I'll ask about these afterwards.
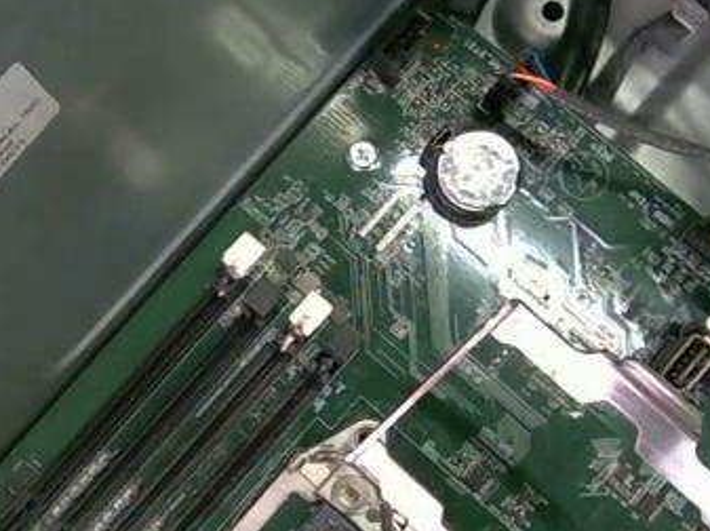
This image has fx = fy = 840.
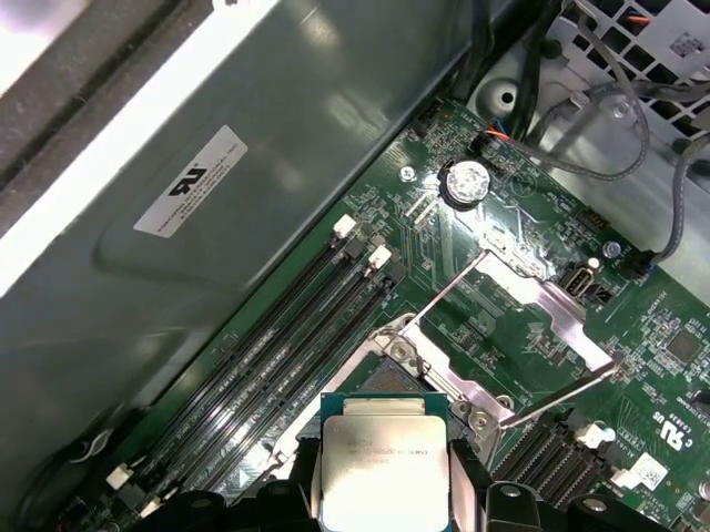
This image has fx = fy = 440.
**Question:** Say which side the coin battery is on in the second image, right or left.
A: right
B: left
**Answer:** A

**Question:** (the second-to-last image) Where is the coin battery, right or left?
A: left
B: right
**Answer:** B

